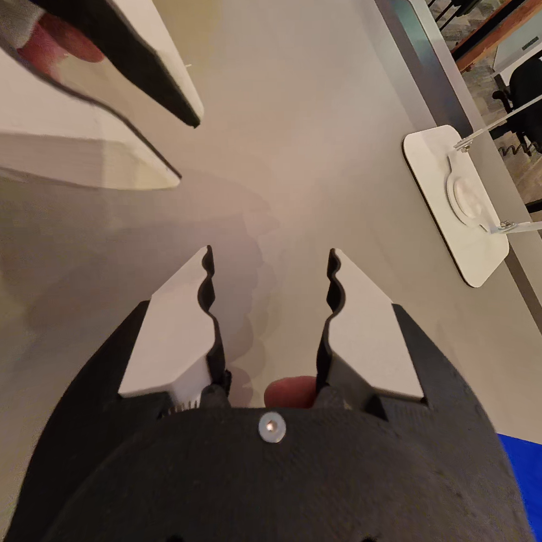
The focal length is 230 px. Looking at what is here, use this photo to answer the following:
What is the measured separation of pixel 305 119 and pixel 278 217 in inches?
4.62

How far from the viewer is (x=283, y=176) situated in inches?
8.17

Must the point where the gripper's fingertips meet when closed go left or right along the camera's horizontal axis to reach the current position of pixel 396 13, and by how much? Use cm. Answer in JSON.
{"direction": "right", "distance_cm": 20.0}

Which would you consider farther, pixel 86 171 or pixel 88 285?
pixel 88 285

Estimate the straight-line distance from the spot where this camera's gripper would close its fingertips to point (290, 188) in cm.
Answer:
8.4

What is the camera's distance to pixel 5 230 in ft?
0.40

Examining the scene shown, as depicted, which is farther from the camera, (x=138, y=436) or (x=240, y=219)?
(x=240, y=219)

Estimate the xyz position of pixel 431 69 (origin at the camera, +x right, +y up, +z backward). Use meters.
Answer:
(0.269, 0.337, -0.380)

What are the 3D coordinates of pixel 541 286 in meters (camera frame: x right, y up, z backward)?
(0.482, -0.027, -0.405)

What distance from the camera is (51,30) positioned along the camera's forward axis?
69mm

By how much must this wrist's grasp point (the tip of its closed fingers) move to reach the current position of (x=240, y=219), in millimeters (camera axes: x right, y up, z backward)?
(-25, 26, -28)

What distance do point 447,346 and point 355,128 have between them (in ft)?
0.90

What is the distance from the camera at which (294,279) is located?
191 mm

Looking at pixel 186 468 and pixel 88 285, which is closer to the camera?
pixel 186 468

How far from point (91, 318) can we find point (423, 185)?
370 mm

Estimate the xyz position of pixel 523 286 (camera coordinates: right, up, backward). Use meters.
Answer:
(0.414, -0.025, -0.373)

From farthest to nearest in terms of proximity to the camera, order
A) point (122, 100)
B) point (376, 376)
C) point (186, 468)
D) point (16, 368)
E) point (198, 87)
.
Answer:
point (198, 87) → point (122, 100) → point (16, 368) → point (376, 376) → point (186, 468)

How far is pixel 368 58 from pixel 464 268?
1.005 ft

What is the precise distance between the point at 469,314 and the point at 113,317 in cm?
38.2

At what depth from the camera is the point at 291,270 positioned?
192 mm

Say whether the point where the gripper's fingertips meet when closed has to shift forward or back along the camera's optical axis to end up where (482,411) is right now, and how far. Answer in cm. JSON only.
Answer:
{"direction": "back", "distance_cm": 9.6}

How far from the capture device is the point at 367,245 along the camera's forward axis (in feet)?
0.78

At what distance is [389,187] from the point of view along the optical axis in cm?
27.1

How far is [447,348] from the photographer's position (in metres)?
0.26

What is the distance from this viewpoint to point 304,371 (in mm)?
179

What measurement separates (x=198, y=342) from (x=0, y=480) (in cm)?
12.8

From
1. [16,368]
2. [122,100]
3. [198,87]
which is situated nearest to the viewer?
[16,368]
